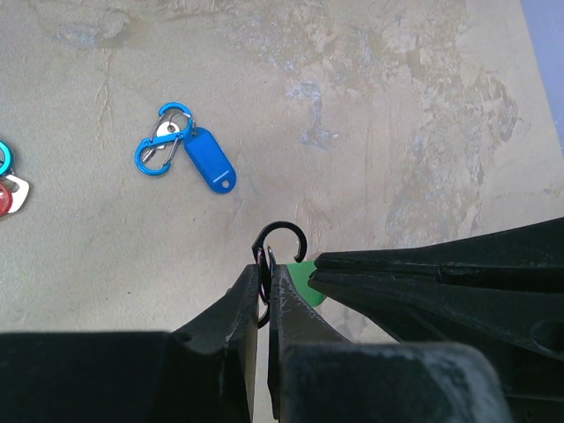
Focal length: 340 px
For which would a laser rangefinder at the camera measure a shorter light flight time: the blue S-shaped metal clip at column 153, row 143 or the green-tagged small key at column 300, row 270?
The green-tagged small key.
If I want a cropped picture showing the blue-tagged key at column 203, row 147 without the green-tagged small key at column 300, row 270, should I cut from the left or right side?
Right.
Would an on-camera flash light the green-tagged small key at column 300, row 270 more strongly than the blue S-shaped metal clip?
Yes.
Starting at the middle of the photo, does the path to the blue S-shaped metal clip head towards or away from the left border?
Towards.
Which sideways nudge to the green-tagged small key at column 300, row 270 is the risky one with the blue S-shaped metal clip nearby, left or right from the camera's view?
Left.
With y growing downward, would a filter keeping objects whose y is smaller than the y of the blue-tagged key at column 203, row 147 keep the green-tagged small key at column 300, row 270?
No.
